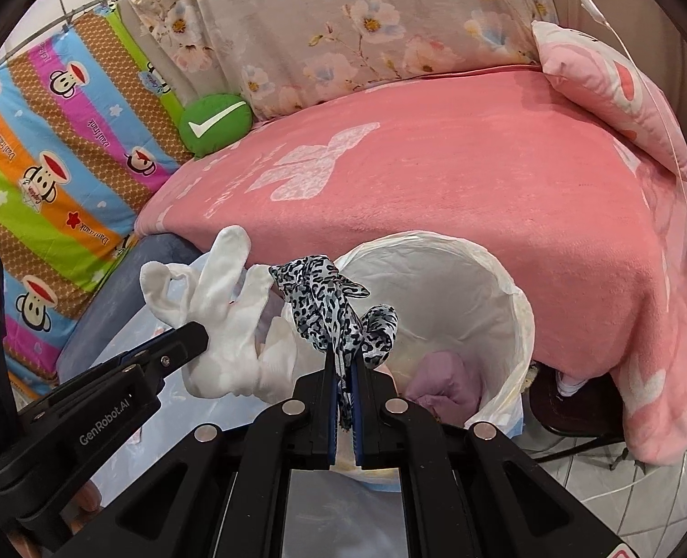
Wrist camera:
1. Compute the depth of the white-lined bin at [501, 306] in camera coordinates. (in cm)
approx. 23.8 centimetres
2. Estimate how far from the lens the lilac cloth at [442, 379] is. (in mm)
approx. 328 millimetres
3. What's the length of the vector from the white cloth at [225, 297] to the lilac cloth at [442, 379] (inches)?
approx. 11.2 inches
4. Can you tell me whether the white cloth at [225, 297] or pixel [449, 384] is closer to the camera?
the white cloth at [225, 297]
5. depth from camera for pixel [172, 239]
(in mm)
approx. 764 millimetres
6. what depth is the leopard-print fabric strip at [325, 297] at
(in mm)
approx. 123 millimetres
